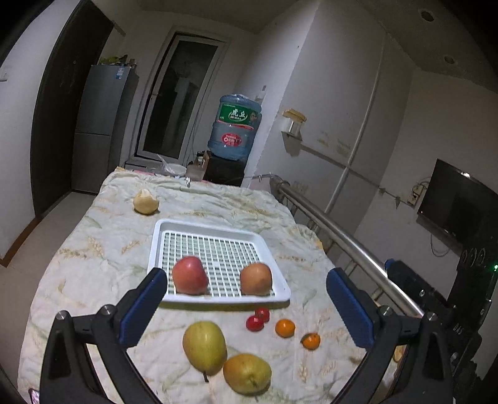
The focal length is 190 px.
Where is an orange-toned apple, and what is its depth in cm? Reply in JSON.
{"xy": [256, 279], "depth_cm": 36.9}
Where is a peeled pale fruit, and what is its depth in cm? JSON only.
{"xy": [145, 202], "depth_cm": 51.7}
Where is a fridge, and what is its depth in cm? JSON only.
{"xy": [103, 127], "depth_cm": 138.8}
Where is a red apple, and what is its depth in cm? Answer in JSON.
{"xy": [190, 275], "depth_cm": 31.1}
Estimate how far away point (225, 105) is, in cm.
96.1
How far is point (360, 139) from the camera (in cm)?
113.8
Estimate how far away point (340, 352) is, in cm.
30.0
